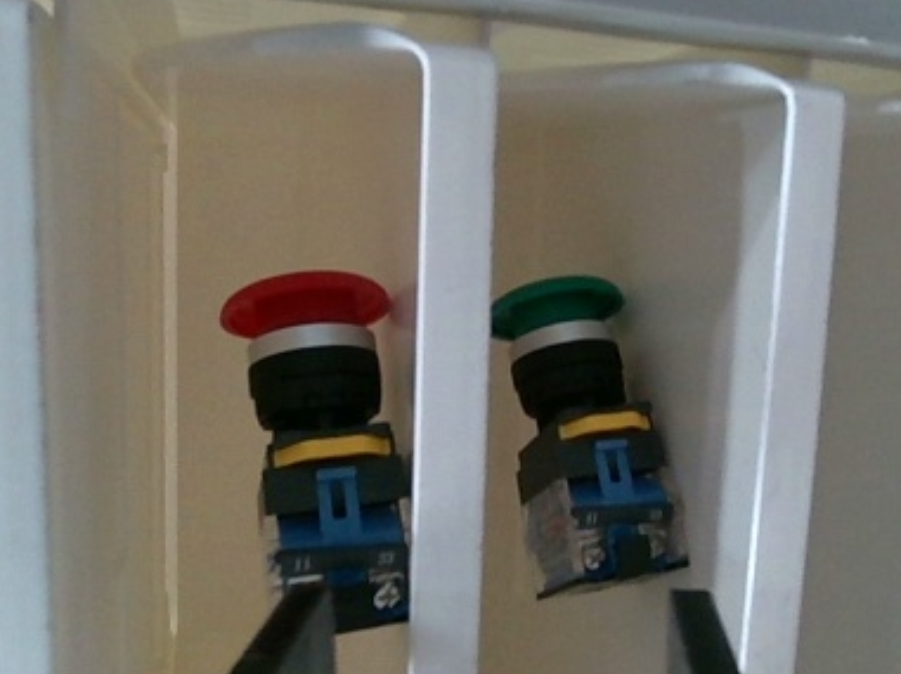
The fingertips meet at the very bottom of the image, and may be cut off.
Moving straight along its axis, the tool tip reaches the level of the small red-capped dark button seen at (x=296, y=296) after 1.8 inches.
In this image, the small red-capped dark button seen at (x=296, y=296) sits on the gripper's left.
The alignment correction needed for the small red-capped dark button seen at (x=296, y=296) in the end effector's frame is 1.8 inches left and 2.5 inches up.
